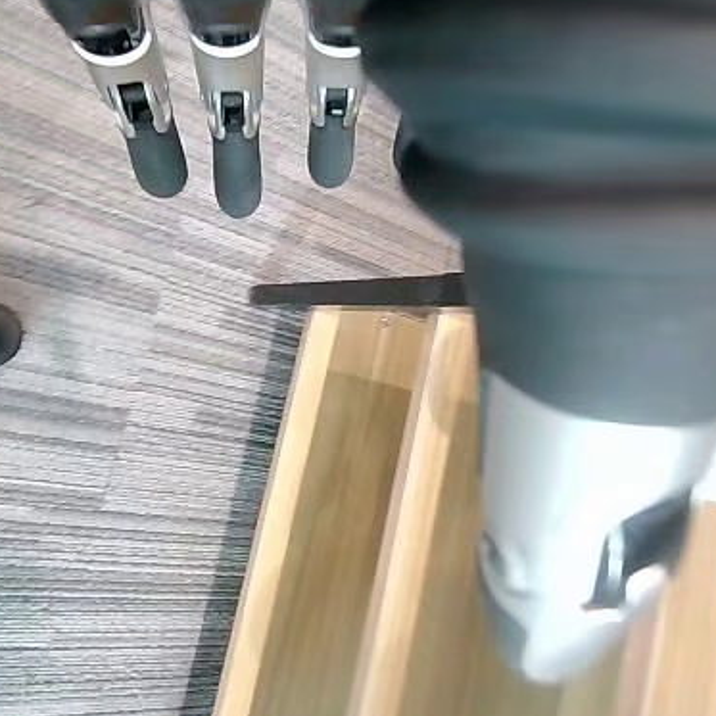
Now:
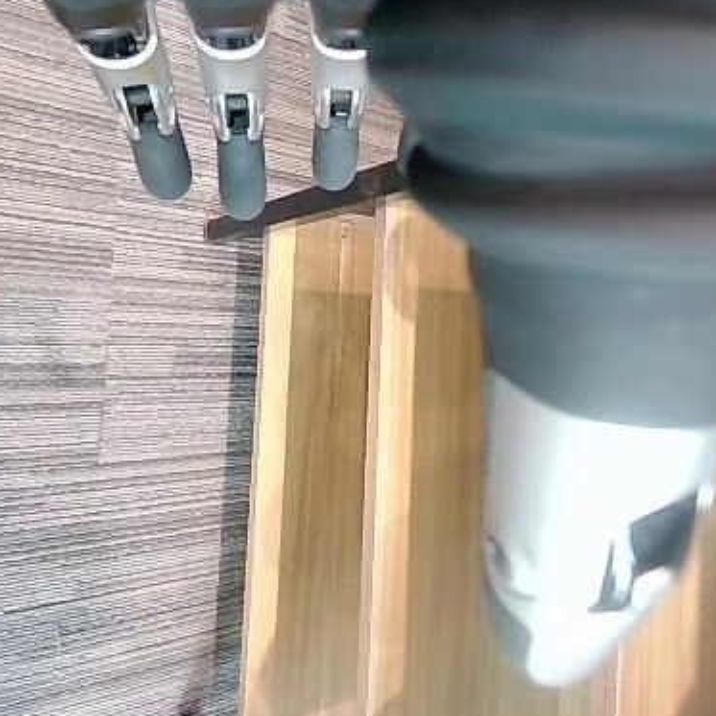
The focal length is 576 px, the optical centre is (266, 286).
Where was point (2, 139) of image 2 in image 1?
[81, 177]
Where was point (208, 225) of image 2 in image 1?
[254, 289]
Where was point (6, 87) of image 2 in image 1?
[96, 130]
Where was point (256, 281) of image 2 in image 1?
[289, 351]
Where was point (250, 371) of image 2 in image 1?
[267, 441]
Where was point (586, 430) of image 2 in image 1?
on the gripper
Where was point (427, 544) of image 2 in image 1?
[429, 668]
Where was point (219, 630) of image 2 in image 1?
[186, 709]
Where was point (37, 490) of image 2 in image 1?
[36, 527]
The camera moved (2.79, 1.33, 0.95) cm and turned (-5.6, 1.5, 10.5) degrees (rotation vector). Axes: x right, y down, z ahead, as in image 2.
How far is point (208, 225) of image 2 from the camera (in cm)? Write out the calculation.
Same point in image 1: (254, 289)
Lens distortion: small
With the camera's turn undone = (254, 289) rotated by (5.6, -1.5, -10.5) degrees = (234, 236)
Disparity in x = 234 - 208 = 26 px
Pixels from centre = 234 - 266 = -32 px
Depth = (focal length × move right - pixels from centre × move ahead) / disparity = (576 × 2.79 - (-32) × 0.95) / 26 = (1607.04 - (-30.4)) / 26 = 1637.44 / 26 = 63.0 cm
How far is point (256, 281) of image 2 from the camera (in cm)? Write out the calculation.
Same point in image 1: (289, 351)
Lens distortion: small
With the camera's turn undone = (289, 351) rotated by (5.6, -1.5, -10.5) degrees = (280, 291)
Disparity in x = 280 - 256 = 24 px
Pixels from centre = 280 - 266 = 14 px
Depth = (focal length × move right - pixels from centre × move ahead) / disparity = (576 × 2.79 - 14 × 0.95) / 24 = (1607.04 - 13.3) / 24 = 1593.74 / 24 = 66.4 cm
